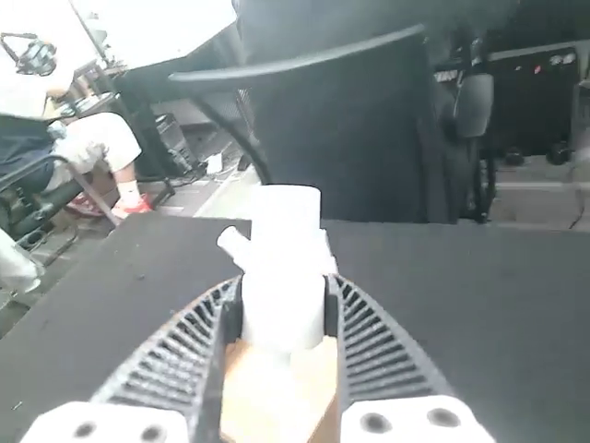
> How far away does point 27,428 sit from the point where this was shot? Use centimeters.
44.2
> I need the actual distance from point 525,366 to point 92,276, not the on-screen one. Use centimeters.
55.3
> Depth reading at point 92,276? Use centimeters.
61.4
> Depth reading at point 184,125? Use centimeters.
243.8
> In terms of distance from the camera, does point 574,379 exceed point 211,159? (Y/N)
N
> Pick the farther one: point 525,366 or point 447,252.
point 447,252
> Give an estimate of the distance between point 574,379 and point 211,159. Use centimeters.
201.9
